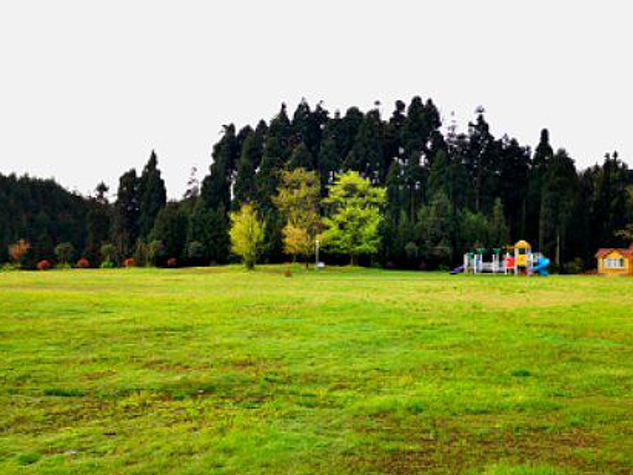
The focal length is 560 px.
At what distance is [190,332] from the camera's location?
15.7 metres

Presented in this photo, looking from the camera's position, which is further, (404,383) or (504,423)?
(404,383)

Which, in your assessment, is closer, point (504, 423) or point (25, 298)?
point (504, 423)

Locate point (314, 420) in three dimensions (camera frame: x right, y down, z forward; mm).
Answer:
(-13, 2550, 7976)

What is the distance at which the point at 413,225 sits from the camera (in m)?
71.1

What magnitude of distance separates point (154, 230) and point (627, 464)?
73598mm

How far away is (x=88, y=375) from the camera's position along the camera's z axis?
10771mm

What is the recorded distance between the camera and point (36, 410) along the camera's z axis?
8.64m

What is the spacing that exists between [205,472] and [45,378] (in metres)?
5.75

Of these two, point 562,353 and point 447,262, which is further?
point 447,262

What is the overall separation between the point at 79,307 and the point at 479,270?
46302 mm

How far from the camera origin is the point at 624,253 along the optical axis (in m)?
64.9

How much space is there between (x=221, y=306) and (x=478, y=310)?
9.82m

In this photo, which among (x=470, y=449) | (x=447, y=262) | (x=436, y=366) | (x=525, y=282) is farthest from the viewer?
(x=447, y=262)

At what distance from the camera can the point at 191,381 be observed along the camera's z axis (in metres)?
10.3

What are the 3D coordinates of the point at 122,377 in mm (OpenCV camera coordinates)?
(-3561, 2561, 10666)

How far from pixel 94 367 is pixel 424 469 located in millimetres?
7660

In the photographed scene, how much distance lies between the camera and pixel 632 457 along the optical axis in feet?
20.7

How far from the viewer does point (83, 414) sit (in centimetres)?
847

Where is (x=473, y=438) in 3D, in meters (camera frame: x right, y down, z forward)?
(1.98, 2.53, 7.08)

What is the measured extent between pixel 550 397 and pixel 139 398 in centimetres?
659

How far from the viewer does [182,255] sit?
7444cm

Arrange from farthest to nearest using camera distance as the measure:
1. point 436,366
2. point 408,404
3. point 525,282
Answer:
point 525,282 > point 436,366 > point 408,404
